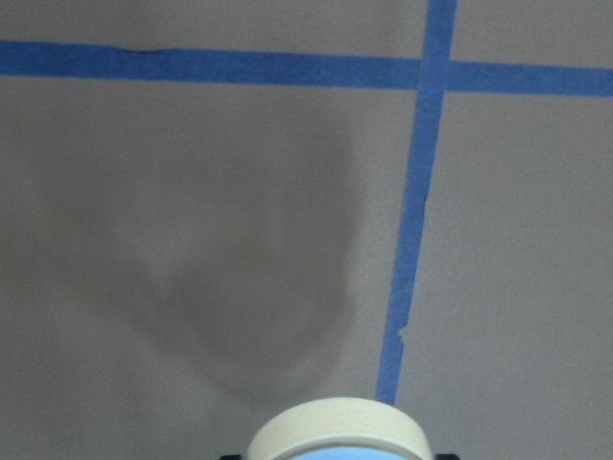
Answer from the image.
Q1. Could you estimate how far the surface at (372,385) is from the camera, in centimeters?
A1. It's about 19.6 cm away.

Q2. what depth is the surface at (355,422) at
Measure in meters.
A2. Approximately 0.123 m.

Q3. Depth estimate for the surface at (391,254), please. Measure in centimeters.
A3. Looks like 17.5 cm.

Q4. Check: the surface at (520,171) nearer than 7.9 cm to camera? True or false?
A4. False.

